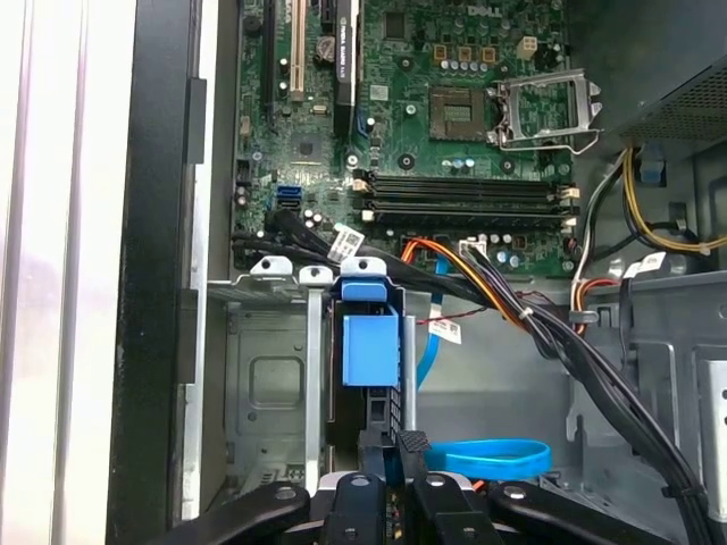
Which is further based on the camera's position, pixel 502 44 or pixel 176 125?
pixel 502 44

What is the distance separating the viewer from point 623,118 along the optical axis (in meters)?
0.29

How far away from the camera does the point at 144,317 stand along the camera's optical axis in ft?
0.48

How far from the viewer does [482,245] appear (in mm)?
298

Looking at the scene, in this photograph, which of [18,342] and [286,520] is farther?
[18,342]

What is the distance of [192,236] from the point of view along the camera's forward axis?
0.16 metres

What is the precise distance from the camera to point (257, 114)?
0.32 metres

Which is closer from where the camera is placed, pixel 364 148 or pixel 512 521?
pixel 512 521

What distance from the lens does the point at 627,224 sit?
0.31 meters

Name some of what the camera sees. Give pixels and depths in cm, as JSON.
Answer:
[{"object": "disk", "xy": [369, 353], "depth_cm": 16.8}, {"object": "motherboard", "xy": [454, 126], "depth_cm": 32.7}]

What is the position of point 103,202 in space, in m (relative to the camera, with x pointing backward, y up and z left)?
(-0.320, 0.055, 0.185)

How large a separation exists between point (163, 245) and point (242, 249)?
0.14 metres

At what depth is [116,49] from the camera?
0.33 meters

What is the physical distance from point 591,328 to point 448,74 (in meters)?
0.21

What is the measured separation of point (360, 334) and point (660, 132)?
0.27 meters

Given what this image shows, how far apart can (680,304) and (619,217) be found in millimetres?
129

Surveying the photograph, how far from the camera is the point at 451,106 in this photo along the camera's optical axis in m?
0.33

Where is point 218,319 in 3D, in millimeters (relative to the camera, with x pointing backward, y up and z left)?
(-287, -26, 91)
